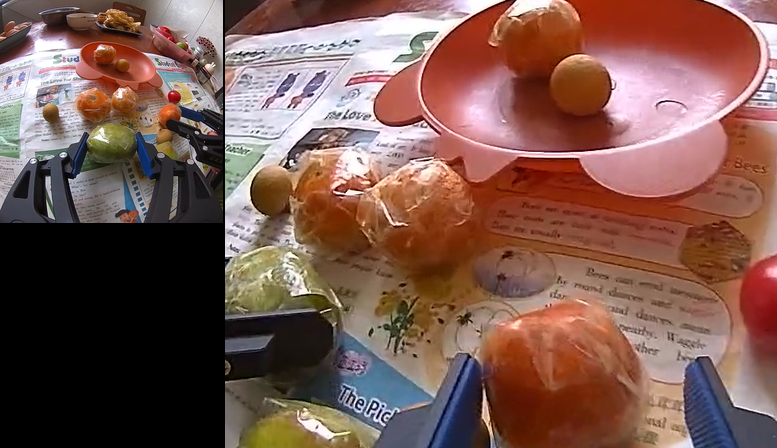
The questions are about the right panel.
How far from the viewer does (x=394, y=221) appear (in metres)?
0.164

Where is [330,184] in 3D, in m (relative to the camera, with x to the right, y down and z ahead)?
(-0.064, -0.015, 0.185)

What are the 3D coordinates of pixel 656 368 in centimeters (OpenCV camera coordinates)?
(4.3, 4.1, 13.5)

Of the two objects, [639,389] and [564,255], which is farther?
[564,255]

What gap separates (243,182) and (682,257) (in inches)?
9.45

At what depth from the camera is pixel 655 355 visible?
0.138 meters

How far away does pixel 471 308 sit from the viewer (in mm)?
168

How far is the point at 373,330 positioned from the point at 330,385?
25mm

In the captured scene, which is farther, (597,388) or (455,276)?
(455,276)

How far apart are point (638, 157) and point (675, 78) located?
0.263 feet

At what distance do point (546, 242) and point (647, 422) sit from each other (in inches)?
2.85

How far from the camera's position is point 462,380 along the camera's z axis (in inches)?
4.18

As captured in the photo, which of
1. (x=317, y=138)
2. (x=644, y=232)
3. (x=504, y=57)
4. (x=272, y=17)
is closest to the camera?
(x=644, y=232)

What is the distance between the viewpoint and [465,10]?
1.096ft

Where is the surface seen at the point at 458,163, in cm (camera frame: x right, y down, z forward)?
(-1.5, -2.2, 18.2)

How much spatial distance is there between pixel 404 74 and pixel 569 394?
0.179m

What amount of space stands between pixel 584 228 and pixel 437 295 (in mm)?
56

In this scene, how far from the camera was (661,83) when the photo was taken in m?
0.214

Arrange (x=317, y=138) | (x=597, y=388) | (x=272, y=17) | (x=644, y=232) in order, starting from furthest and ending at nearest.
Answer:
(x=272, y=17), (x=317, y=138), (x=644, y=232), (x=597, y=388)

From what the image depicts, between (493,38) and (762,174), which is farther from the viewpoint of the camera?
(493,38)

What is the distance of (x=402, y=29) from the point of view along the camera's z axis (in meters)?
0.316

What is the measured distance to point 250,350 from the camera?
5.04 inches

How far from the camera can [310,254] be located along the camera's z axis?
20.8cm
